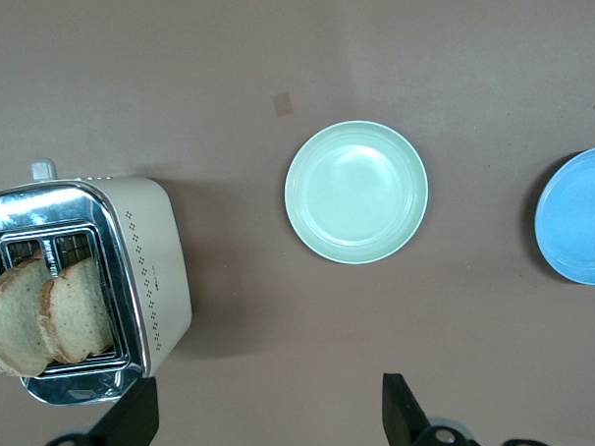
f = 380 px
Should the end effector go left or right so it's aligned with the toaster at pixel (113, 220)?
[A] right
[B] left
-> B
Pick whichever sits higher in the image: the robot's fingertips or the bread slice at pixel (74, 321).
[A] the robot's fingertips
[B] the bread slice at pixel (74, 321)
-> B
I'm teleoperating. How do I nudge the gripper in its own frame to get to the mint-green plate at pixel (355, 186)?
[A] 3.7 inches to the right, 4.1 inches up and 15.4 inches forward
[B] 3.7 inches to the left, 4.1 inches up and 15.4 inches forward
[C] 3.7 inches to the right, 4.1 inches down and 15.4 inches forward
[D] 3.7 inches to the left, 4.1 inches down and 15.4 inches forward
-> A
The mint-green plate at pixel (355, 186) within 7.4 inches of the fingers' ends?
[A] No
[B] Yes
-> A
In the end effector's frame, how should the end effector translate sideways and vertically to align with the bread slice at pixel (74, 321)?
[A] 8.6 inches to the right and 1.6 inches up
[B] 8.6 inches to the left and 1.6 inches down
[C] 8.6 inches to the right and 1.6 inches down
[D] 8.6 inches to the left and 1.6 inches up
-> B
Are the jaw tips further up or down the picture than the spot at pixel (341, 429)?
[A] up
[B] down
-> A
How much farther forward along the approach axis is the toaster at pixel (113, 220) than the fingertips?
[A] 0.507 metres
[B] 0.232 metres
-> B
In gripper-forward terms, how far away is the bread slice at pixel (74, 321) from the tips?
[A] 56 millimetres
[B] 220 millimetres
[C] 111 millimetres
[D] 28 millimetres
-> B
